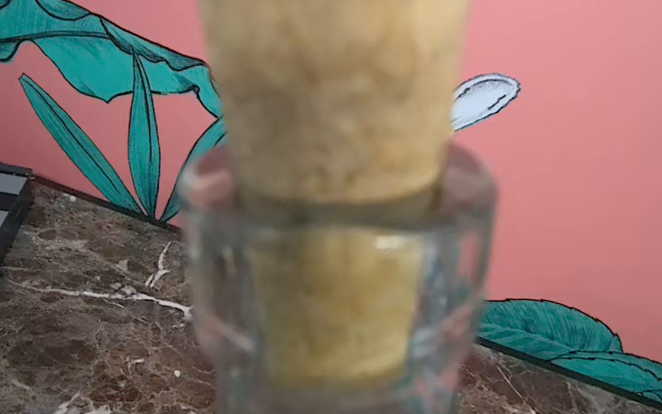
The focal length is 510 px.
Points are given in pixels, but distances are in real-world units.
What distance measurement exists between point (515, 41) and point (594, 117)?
4.27 inches

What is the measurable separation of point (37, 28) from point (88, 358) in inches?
12.86

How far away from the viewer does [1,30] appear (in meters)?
0.56

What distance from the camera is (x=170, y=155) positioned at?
1.971 feet

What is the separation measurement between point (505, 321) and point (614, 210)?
18.2 centimetres

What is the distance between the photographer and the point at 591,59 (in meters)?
0.48

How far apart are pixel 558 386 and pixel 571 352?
0.07 m

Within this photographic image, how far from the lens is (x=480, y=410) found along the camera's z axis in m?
0.54

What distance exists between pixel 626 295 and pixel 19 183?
69.0cm

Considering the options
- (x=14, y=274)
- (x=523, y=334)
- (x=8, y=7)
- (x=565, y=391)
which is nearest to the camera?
(x=14, y=274)

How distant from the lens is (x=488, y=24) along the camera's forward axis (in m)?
0.48

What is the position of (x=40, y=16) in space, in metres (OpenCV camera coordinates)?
(-0.298, -0.181, 0.544)

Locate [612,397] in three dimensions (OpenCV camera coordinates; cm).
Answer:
(34.7, 22.0, 61.5)

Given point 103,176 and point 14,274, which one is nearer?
point 14,274

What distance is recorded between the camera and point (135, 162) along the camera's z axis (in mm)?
613

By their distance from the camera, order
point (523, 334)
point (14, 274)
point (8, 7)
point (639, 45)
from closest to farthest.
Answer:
point (639, 45), point (14, 274), point (8, 7), point (523, 334)

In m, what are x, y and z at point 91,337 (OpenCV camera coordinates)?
(-0.224, 0.115, 0.475)

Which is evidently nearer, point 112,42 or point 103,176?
point 112,42

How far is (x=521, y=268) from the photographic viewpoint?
60.6cm

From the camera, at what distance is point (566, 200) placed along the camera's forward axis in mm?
553

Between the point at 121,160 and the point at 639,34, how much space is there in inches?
21.70

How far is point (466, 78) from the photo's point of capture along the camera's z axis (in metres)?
0.51
